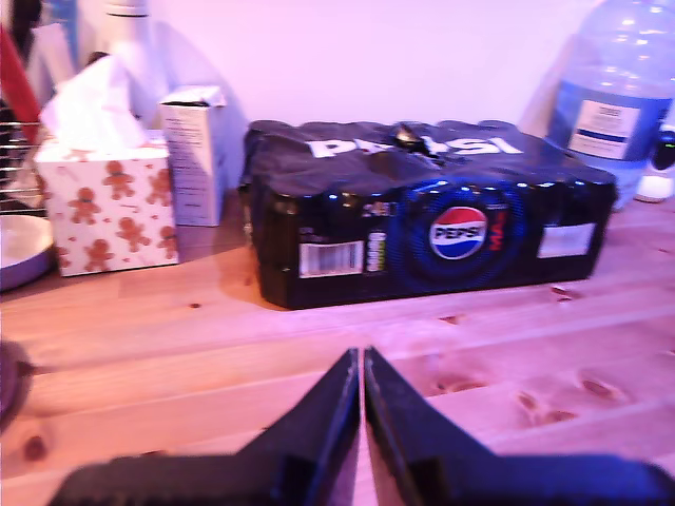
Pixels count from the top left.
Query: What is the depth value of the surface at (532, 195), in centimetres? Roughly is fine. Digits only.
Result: 48
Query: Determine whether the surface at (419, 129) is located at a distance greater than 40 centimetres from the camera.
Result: yep
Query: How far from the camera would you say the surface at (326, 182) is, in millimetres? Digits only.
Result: 445
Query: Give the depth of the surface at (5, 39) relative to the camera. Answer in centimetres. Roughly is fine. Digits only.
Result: 43
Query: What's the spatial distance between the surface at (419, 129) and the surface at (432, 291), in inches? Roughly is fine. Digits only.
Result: 9
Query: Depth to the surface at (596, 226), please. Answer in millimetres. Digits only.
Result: 521
